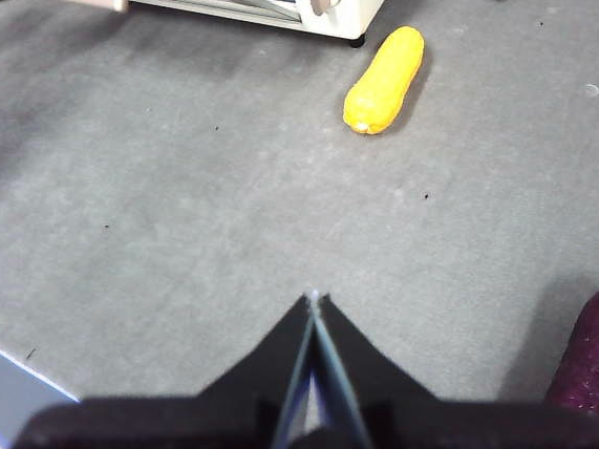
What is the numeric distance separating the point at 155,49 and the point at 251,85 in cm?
13.9

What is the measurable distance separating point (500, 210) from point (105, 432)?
35.3 centimetres

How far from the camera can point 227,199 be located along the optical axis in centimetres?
41.1

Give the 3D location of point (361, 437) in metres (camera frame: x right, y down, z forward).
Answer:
(0.010, 0.033, 0.074)

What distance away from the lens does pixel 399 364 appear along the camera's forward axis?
0.313 meters

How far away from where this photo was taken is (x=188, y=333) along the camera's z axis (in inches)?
13.87

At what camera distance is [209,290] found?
0.368m

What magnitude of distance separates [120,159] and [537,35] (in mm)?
419

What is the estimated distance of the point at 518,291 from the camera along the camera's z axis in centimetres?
32.3

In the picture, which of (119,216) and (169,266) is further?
(119,216)

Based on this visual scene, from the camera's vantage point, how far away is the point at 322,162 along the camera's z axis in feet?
1.359

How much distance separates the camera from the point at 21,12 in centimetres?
63.4

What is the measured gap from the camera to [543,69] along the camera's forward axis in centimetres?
42.3

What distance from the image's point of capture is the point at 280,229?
1.264 feet

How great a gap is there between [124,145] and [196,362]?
23.7 cm

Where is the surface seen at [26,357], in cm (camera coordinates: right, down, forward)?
(-20.4, 9.9, 36.5)

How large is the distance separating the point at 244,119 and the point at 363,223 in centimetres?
16.8

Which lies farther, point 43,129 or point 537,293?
point 43,129

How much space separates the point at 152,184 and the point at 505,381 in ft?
1.069

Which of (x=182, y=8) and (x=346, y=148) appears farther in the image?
(x=182, y=8)

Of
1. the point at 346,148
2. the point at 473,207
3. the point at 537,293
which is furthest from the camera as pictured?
the point at 346,148

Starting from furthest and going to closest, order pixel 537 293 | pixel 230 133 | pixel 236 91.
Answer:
pixel 236 91, pixel 230 133, pixel 537 293

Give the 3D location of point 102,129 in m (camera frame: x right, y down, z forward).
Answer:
(-0.198, -0.096, 0.485)
